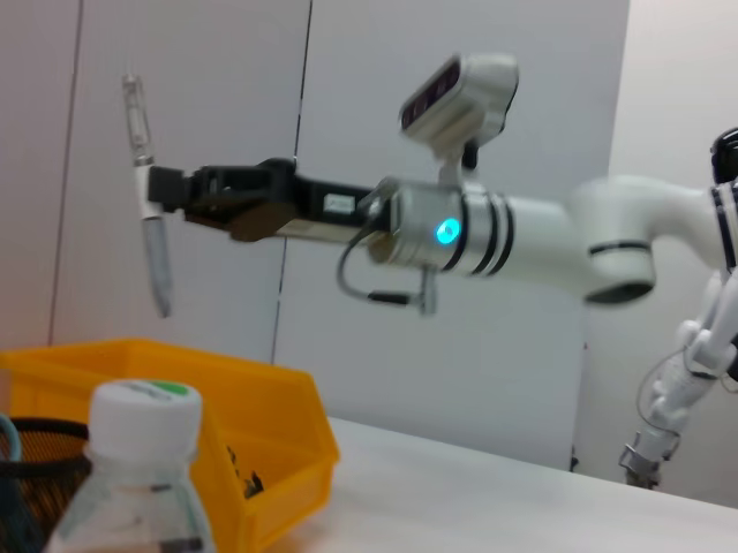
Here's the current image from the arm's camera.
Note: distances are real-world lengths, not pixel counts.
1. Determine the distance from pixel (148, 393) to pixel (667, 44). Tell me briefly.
roughly 2364 millimetres
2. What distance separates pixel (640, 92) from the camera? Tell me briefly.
That's 2224 millimetres.
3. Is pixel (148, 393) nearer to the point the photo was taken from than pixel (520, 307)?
Yes.
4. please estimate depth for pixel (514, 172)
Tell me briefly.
About 876 millimetres from the camera.
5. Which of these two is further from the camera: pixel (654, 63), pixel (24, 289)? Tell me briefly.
Pixel (654, 63) sits farther back.
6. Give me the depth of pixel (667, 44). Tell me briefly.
The depth is 2203 millimetres.
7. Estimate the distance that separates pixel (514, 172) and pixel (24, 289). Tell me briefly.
roughly 575 millimetres
